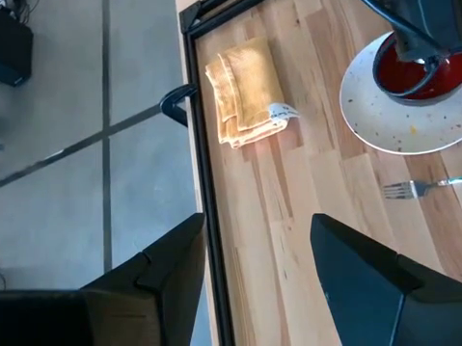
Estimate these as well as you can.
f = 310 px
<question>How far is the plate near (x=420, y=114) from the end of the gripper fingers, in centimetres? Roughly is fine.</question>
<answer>About 44 centimetres</answer>
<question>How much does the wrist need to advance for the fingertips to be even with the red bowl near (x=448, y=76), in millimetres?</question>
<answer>About 314 millimetres</answer>
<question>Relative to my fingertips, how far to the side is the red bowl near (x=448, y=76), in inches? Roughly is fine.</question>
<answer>10 inches right</answer>
